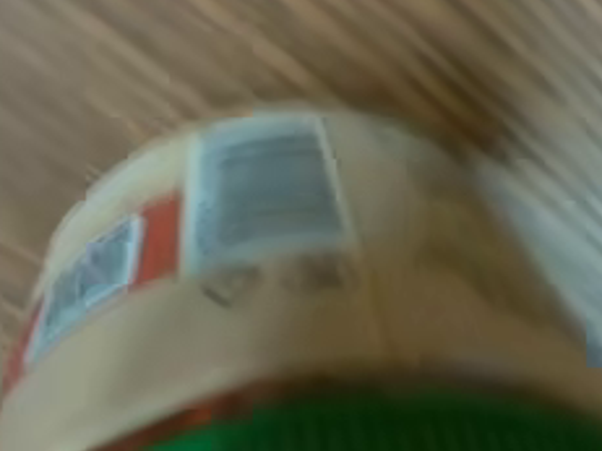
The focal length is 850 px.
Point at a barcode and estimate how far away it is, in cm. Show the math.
Location: (259, 191)
Endpoints: (192, 201), (331, 176)
Size in pixels = sqrt((331 - 192)**2 + (201 - 176)**2) = 141 px
Physical size ~ 1.5 cm
Distance from the camera = focal length * physical size / size in pixels = 850 * 1.5 / 141 = 9.0 cm
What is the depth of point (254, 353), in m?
0.07
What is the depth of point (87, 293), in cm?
8.3
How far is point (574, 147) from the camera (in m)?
0.12
